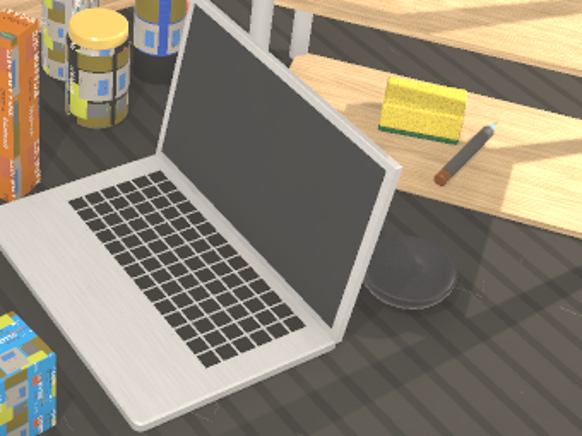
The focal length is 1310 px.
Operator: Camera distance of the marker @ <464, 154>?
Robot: 4.7 ft
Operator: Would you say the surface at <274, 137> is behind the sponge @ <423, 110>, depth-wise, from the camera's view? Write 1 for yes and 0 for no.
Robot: 0
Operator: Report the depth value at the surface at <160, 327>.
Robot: 3.9 ft
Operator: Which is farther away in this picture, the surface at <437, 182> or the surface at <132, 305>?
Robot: the surface at <437, 182>
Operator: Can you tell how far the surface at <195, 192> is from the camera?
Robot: 4.4 ft
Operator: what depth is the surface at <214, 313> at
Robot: 4.0 ft
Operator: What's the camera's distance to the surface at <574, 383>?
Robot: 4.0 ft
